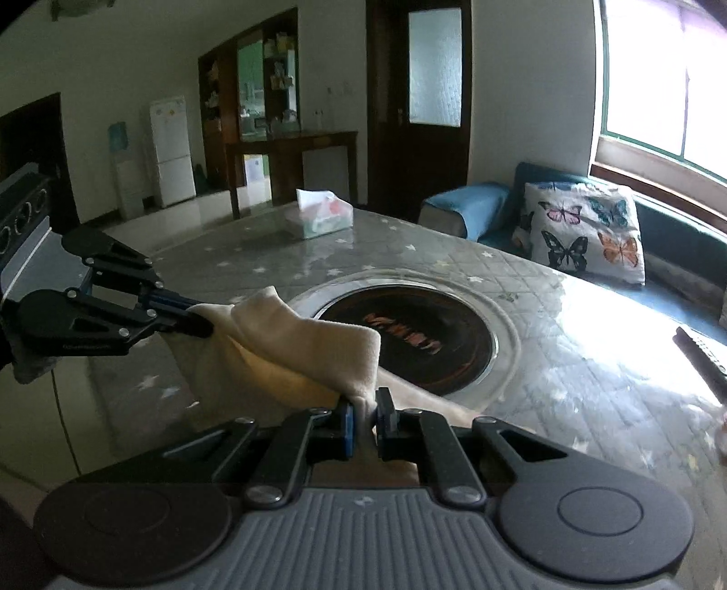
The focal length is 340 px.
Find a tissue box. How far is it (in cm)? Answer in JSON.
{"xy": [329, 216], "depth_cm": 68.4}
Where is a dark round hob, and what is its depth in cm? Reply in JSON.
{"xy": [435, 341], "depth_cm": 41.1}
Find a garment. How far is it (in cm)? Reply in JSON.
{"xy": [268, 363], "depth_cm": 17.5}
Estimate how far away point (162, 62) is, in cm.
294.4
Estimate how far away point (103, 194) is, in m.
3.298
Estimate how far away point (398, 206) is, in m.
2.648
